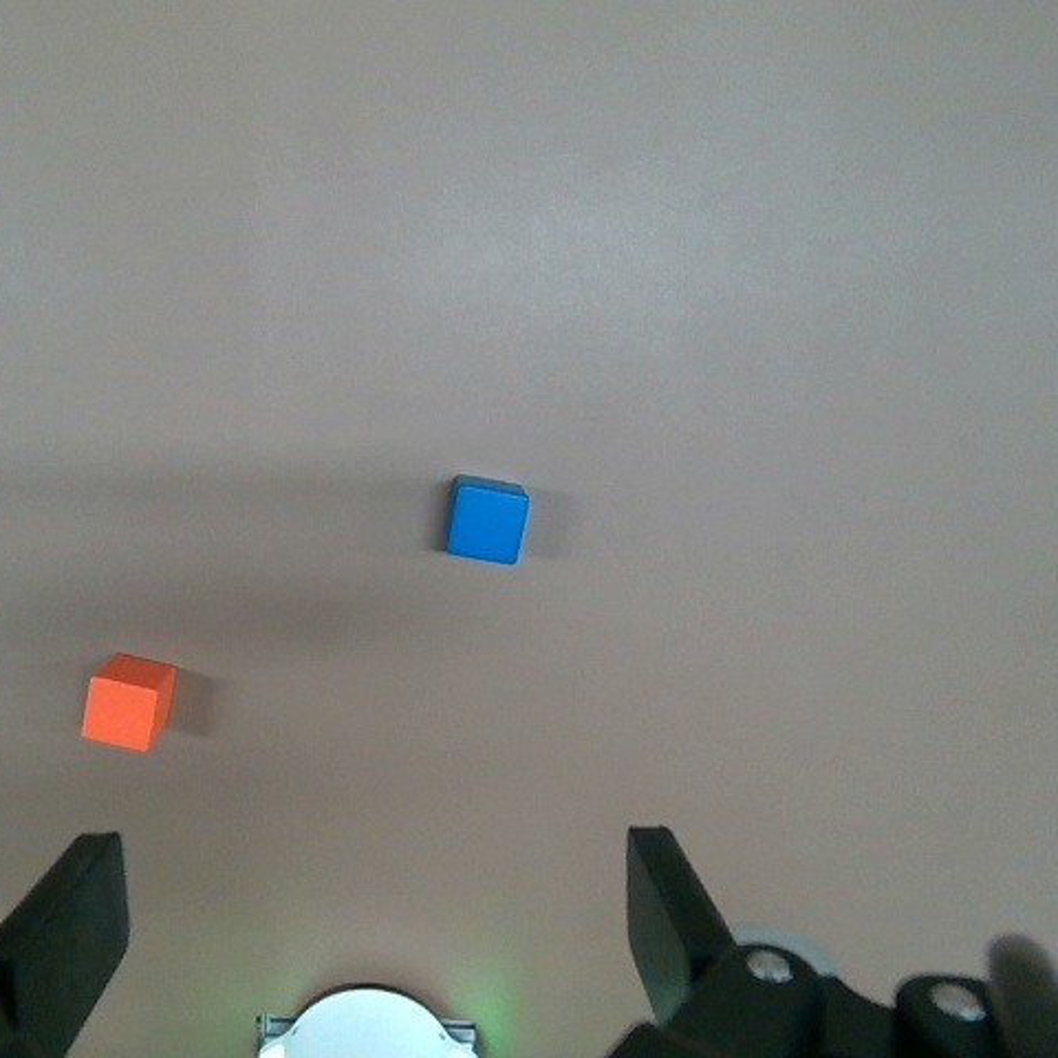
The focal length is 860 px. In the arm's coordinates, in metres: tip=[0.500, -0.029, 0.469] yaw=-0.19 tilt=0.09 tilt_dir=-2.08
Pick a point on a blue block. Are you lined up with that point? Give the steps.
Blue block: pixel (486, 519)
Where the gripper would land: (431, 481)
Gap right in the picture ~ 0.038 m
Gap up in the picture ~ -0.019 m
Picture right, in the arm's axes = (cos(yaw), sin(yaw)) = (cos(-0.19), sin(-0.19)) = (0.982, -0.189)
Picture up, in the arm's axes = (-sin(yaw), cos(yaw)) = (0.189, 0.982)
Move = gap right * picture right + gap up * picture up = 0.038 * (0.982, -0.189) + (-0.019) * (0.189, 0.982) = (0.034, -0.026) m
Goal = tip + move = (0.500, -0.029) + (0.034, -0.026) = (0.534, -0.055) m
Length of the move = sqrt(0.034**2 + (-0.026)**2) = 0.043 m
Lined up (within 0.02 m)? 0.043 >= 0.02, so no
